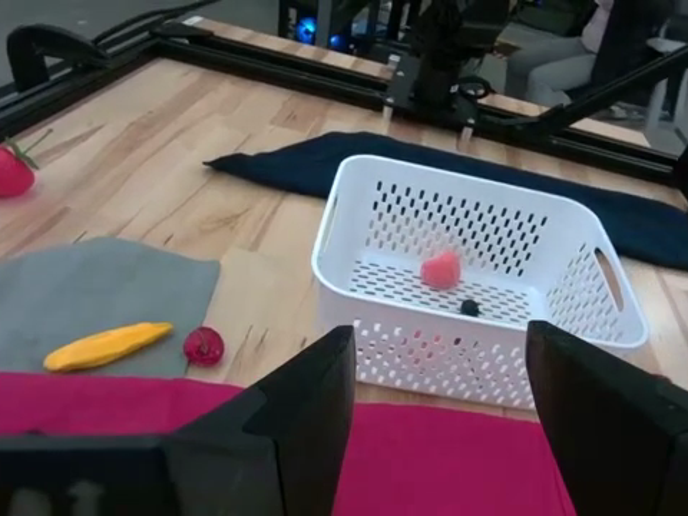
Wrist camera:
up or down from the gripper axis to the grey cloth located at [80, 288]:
down
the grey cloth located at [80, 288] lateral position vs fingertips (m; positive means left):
0.21
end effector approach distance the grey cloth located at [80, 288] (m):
0.17
